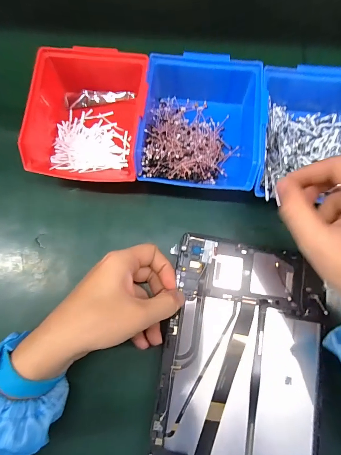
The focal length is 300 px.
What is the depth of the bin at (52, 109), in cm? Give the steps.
Edges: (83, 46), (83, 181)
Physical size: about 15.1 cm
Apparent size = 181 - 46 = 135 px
Distance from the camera = focal length * physical size / apparent size = 300 * 15.1 / 135 = 33.6 cm
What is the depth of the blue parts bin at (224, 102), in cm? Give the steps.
Edges: (199, 53), (199, 188)
Physical size: about 14.9 cm
Apparent size = 188 - 53 = 135 px
Distance from the camera = focal length * physical size / apparent size = 300 * 14.9 / 135 = 33.1 cm
